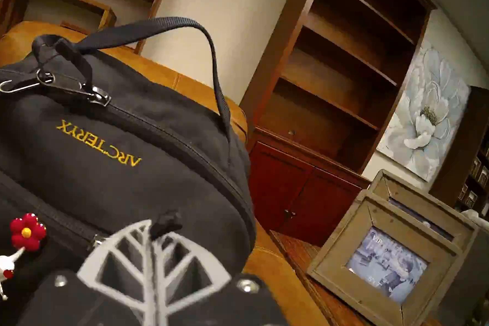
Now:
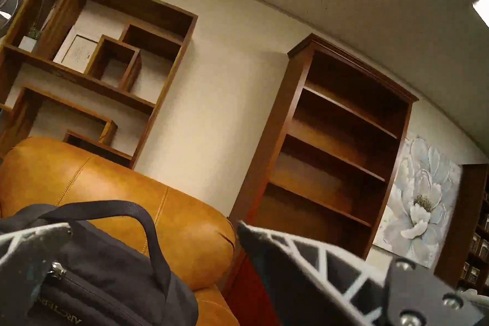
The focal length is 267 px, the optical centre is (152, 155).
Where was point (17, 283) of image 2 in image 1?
on the gripper
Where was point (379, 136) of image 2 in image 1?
[396, 39]
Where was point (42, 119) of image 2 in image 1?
[34, 13]
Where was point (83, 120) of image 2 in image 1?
[78, 11]
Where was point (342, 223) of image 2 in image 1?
[348, 125]
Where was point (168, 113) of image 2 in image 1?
out of view
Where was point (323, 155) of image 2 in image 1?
[338, 52]
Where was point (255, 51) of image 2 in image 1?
out of view
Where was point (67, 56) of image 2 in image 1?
out of view
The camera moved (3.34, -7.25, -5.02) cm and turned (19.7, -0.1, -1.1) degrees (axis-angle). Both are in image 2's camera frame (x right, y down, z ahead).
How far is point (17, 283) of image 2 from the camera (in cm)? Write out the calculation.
Same point in image 1: it moves with the camera, so can't triangulate
Estimated depth ~ 8.3 cm
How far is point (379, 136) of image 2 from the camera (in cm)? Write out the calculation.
Same point in image 1: (396, 39)
Lens distortion: too large to triangulate
Estimated depth ~ 170.9 cm
